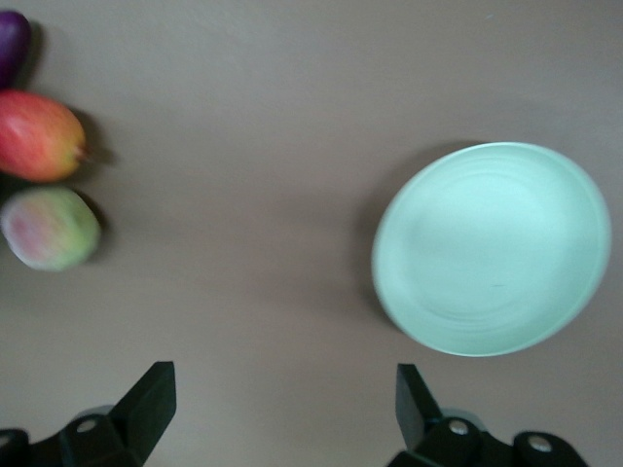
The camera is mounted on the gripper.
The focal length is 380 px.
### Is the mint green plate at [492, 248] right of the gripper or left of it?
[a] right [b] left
[a]

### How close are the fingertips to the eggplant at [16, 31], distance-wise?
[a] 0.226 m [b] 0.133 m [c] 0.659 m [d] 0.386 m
[d]

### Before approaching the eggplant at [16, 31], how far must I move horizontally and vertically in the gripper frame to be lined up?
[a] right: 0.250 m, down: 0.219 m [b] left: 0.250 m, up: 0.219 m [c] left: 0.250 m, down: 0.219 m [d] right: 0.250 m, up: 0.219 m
[b]

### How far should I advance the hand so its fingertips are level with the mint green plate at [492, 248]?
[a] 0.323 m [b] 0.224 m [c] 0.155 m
[b]

